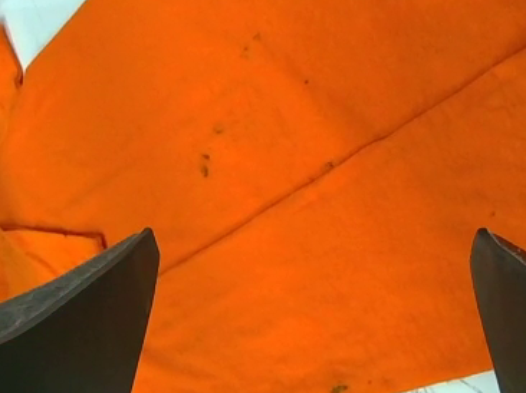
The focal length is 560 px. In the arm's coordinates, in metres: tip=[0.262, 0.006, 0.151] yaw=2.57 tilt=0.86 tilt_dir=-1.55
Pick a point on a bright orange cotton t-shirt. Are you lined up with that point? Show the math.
Bright orange cotton t-shirt: at (371, 68)
Going straight down, the gripper lands at: (474, 166)
Offset right in the image ≈ -0.054 m
Offset up in the image ≈ 0.045 m
Image right, in the arm's axes = (cos(yaw), sin(yaw)) = (cos(2.57), sin(2.57)) = (-0.841, 0.541)
Image up, in the arm's axes = (-sin(yaw), cos(yaw)) = (-0.541, -0.841)
Move = offset right · image right + offset up · image up = -0.054 · (-0.841, 0.541) + 0.045 · (-0.541, -0.841) = (0.021, -0.067) m
Goal = tip + move = (0.262, 0.006) + (0.021, -0.067) = (0.283, -0.061) m
Length of the move = √(0.021² + (-0.067)²) = 0.070 m
Lined up (within 0.02 m)? 0.070 ≥ 0.02, so no
